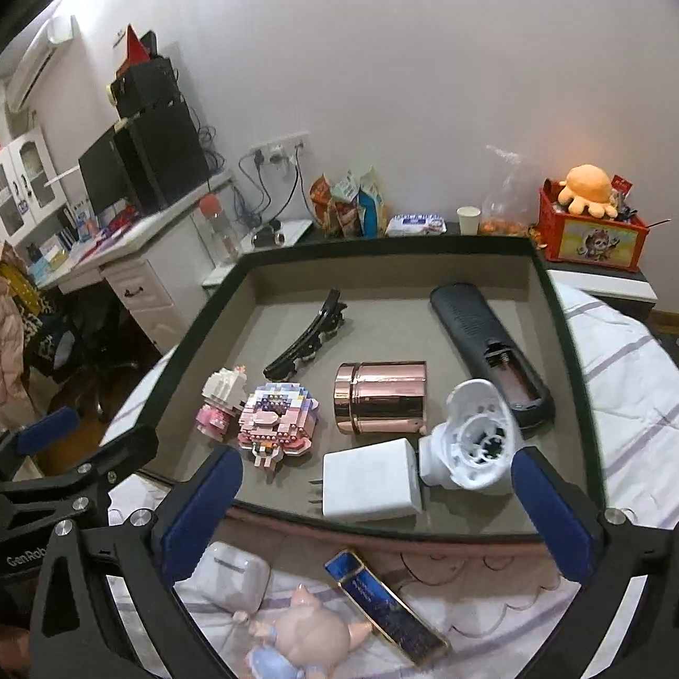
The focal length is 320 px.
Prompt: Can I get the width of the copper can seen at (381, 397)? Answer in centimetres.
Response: 5.2 centimetres

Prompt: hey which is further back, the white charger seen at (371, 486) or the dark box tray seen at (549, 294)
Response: The dark box tray

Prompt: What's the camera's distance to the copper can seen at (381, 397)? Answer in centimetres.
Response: 17.8 centimetres

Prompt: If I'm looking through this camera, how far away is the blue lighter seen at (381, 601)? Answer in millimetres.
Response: 130 millimetres

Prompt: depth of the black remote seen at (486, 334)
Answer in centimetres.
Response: 22.9 centimetres

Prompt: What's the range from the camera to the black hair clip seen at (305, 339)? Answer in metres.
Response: 0.253 metres

